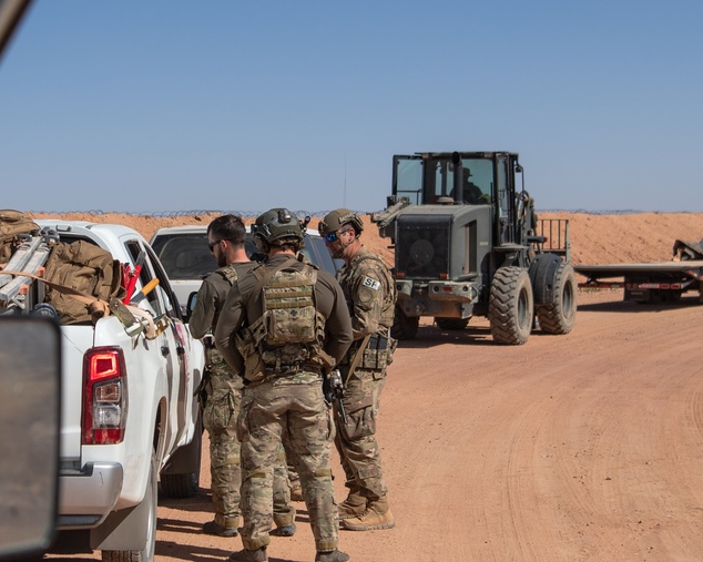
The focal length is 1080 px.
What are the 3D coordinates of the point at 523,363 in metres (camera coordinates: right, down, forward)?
(2.36, 1.12, 14.74)

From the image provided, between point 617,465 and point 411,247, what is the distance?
7817 mm

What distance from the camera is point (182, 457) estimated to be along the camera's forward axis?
7706mm

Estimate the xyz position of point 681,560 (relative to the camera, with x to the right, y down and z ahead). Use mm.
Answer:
(1841, 1560, 6008)

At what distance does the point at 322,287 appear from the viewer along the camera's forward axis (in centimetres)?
613

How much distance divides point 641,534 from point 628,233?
49129mm

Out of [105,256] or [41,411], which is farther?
[105,256]

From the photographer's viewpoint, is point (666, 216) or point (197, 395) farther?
point (666, 216)

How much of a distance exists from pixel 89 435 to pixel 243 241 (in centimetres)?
249

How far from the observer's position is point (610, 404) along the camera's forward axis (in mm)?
11408

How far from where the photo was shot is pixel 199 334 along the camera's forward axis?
664 centimetres

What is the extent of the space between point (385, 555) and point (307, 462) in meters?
0.78

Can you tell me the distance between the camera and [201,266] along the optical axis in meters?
10.4

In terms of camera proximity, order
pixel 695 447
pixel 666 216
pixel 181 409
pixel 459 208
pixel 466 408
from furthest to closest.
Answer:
pixel 666 216 → pixel 459 208 → pixel 466 408 → pixel 695 447 → pixel 181 409

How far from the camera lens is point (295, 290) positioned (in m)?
5.92

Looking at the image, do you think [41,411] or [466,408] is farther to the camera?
[466,408]

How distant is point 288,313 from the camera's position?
589 centimetres

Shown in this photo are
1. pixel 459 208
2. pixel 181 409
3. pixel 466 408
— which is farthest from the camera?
pixel 459 208

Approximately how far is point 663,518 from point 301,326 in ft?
9.27

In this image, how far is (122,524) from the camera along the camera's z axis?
5225 millimetres

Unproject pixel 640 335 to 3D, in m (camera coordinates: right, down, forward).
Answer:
(4.84, 0.91, 17.96)

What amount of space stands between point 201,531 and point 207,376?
101cm

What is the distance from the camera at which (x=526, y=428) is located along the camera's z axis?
1011 centimetres
